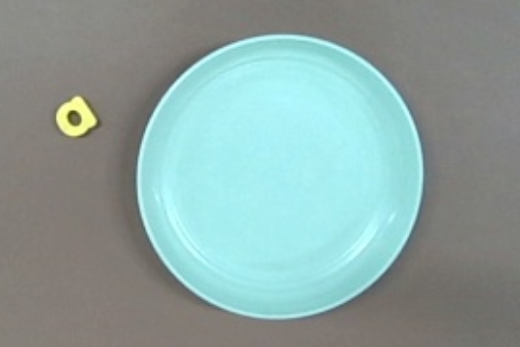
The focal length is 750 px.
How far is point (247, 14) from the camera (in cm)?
52.4
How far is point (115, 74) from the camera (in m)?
0.53
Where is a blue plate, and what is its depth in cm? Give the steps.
Pixel: (282, 152)
Edge pixels: (138, 177), (422, 177)
Span in the image = 422 - 138 = 284 px
Actual span ~ 19.7 cm
Distance = focal length * actual span / span in the image = 750 * 19.7 / 284 = 52.0 cm
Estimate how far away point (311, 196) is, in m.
0.54
